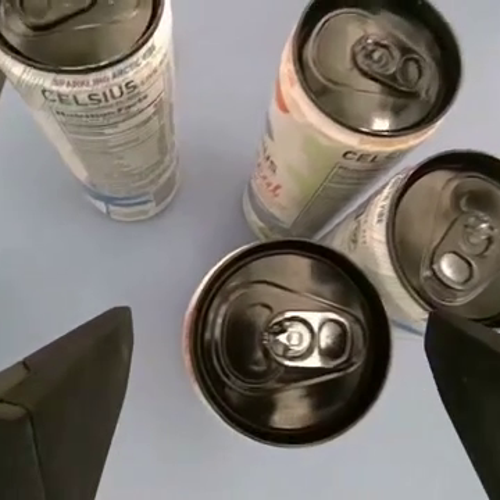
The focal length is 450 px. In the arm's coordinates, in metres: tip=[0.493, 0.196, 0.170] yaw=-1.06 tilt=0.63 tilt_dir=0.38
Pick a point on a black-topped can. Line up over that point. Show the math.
Black-topped can: pixel (288, 342)
Going straight down, the gripper lands at: (283, 332)
Gap right in the picture ≈ 0.001 m
Gap up in the picture ≈ -0.003 m
Picture right, in the arm's axes = (cos(yaw), sin(yaw)) = (cos(-1.06), sin(-1.06)) = (0.489, -0.872)
Picture up, in the arm's axes = (-sin(yaw), cos(yaw)) = (0.872, 0.489)
Move = gap right · picture right + gap up · picture up = 0.001 · (0.489, -0.872) + (-0.003) · (0.872, 0.489) = (-0.002, -0.002) m
New position = tip + move = (0.493, 0.196) + (-0.002, -0.002) = (0.491, 0.194) m
Distance to move = √((-0.002)² + (-0.002)²) = 0.003 m
Lined up before the move (within 0.02 m)? 0.003 < 0.02, so yes
